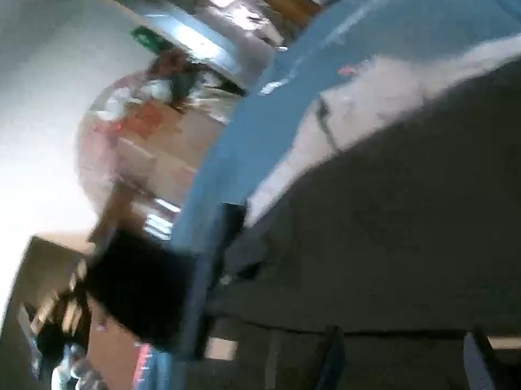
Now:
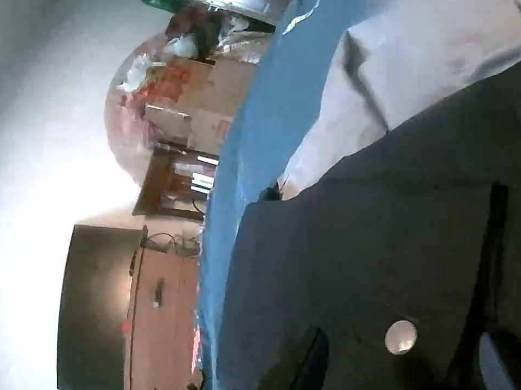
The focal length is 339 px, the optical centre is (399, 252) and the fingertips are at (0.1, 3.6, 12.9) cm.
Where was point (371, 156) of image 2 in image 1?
[331, 167]
